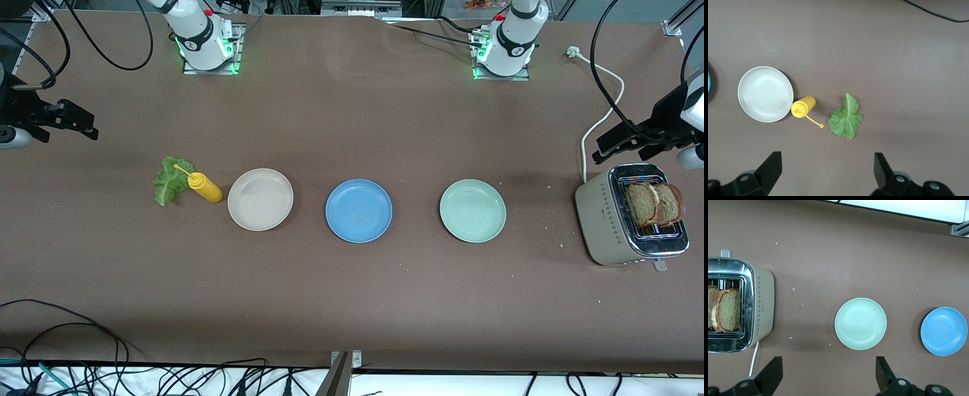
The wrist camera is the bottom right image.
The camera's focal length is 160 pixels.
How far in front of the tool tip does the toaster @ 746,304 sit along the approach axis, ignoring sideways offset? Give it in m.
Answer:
approximately 0.243 meters
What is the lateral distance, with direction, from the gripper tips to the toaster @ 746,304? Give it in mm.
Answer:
left 230 millimeters
